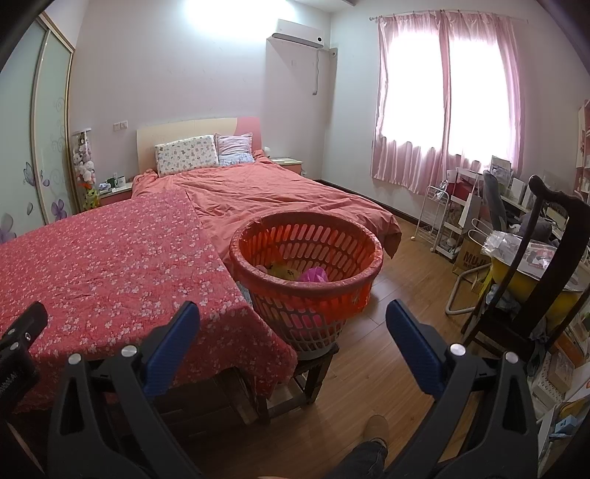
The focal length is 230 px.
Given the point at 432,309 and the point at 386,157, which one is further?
the point at 386,157

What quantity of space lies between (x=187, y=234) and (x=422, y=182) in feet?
7.874

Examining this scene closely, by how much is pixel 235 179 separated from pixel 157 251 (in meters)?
1.633

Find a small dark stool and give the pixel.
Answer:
(313, 372)

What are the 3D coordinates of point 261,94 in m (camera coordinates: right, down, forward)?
(-0.416, -1.897, 2.460)

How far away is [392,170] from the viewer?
2.433m

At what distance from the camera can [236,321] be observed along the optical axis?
0.818 feet

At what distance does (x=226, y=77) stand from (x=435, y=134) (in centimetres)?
246.6

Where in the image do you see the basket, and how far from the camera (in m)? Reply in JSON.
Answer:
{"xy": [305, 254], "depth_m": 0.579}

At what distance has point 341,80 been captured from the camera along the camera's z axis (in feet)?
8.716

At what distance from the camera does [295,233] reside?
0.557 m

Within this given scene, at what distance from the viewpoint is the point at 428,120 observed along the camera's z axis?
184.7 cm

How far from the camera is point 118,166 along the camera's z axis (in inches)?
73.94

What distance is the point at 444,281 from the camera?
1455 millimetres

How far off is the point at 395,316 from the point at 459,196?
1993 millimetres

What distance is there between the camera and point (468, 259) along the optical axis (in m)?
1.433

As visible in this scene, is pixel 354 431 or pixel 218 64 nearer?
pixel 354 431

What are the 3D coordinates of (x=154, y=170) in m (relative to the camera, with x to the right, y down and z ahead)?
(-1.507, -0.765, 2.027)
